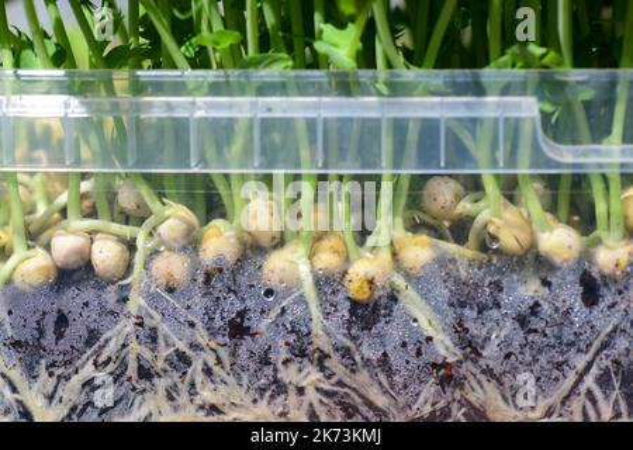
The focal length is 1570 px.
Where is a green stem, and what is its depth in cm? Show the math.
Pixel: (348, 221)
Opposite edges: (345, 175), (352, 260)
Size in the image = √((352 − 345)² + (260 − 175)²) = 85 px
True size ≈ 1.7 cm
Distance = focal length × true size / size in the image = 1570 × 1.7 / 85 = 31.4 cm
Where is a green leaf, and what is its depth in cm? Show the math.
Pixel: (266, 62)
Opposite edges: (238, 62), (291, 61)
Size in the image = √((291 − 238)² + (62 − 61)²) = 53 px
True size ≈ 1.0 cm
Distance = focal length × true size / size in the image = 1570 × 1.0 / 53 = 29.6 cm
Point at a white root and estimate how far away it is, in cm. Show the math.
Pixel: (424, 317)
Opposite edges: (393, 273), (456, 359)
Size in the image = √((456 − 393)² + (359 − 273)²) = 107 px
True size ≈ 2.1 cm
Distance = focal length × true size / size in the image = 1570 × 2.1 / 107 = 30.8 cm
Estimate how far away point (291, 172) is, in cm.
30.1
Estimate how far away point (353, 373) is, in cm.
30.8
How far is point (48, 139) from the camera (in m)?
0.30
